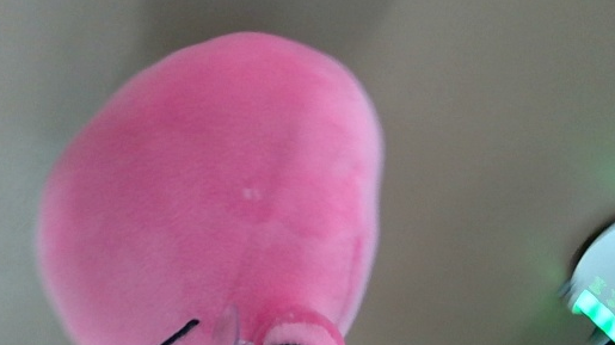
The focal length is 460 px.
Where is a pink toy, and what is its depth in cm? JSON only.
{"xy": [209, 217], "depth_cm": 18.0}
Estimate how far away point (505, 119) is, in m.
0.443
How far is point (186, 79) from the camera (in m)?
0.198
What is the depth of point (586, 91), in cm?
44.4
